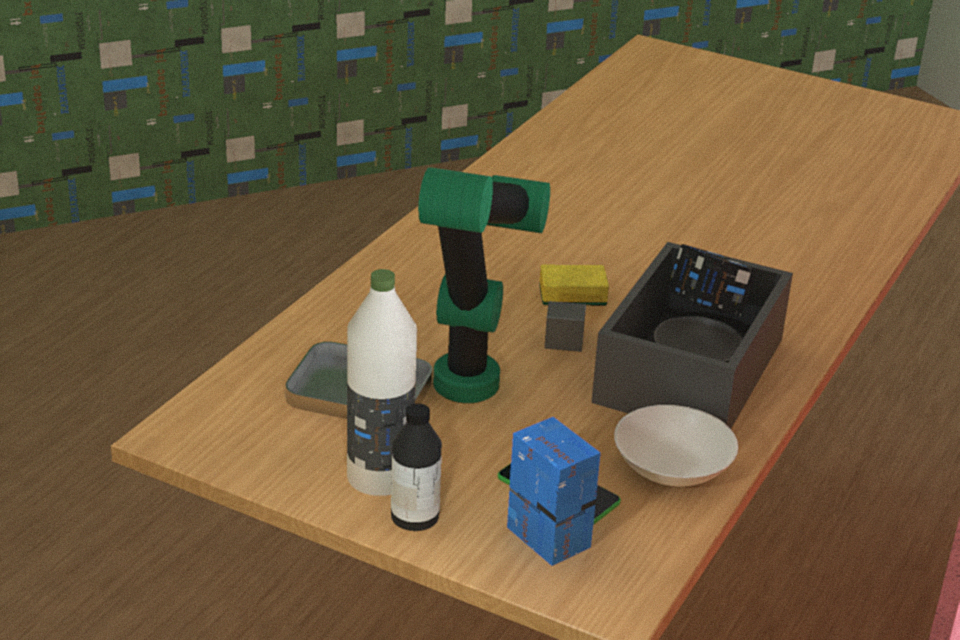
Question: Relative to pixel x=557, y=471, how far back does the box located at x=711, y=280 sit? (in m) Leave out the unit.
Answer: 0.40

Question: Relative to the bottle located at x=378, y=383, how far back does the sponge located at x=574, y=284 sit? (in m) Leave out the unit.
Answer: 0.51

Question: Relative to pixel x=450, y=272, how far back does pixel x=803, y=290 sit? (in m) Leave out the unit.
Answer: 0.46

Question: Relative to pixel x=813, y=115, how far back does pixel x=803, y=449 sit? (in m) Leave out the unit.
Answer: 0.54

Question: Relative to pixel x=623, y=209, how far back does pixel x=611, y=80 sit? (in m) Leave out the unit.
Answer: 0.48

